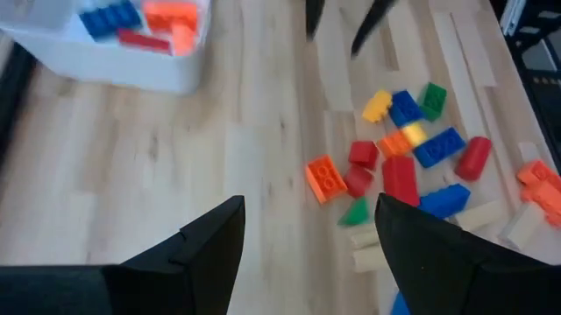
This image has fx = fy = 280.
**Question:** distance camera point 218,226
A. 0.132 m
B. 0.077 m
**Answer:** B. 0.077 m

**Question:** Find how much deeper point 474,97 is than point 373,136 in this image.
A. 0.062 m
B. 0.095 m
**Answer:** A. 0.062 m

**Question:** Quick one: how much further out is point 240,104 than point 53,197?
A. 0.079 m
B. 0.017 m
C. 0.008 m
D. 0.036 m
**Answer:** A. 0.079 m

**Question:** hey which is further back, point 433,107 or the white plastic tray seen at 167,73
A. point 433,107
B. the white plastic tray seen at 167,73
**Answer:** A. point 433,107

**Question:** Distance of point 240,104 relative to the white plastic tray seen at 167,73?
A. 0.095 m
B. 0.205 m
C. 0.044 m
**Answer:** A. 0.095 m

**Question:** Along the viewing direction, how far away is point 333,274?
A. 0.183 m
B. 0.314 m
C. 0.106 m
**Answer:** B. 0.314 m

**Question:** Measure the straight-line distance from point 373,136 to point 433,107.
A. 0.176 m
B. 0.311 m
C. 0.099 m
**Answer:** C. 0.099 m

